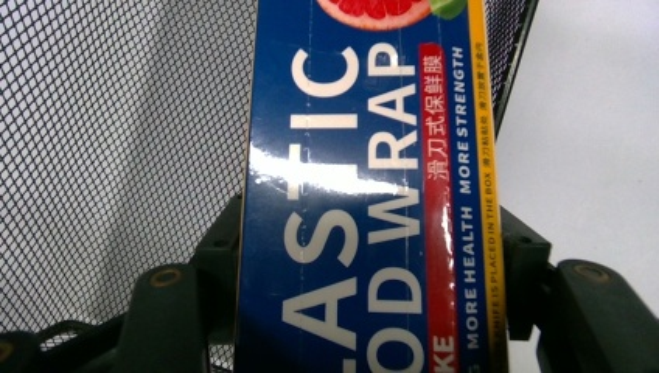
Query: How far does the camera sit from the surface at x=223, y=117? I need it in cm.
Result: about 17.9 cm
Query: How far away does the surface at x=241, y=159 sit from the point where this was shot? I need it in cm.
Result: about 17.9 cm
Query: Given the surface at x=400, y=52 and the surface at x=80, y=33, return the one farther from the camera.
Result: the surface at x=80, y=33
Query: please estimate depth for the surface at x=185, y=162
I need it in cm.
Result: about 18.2 cm
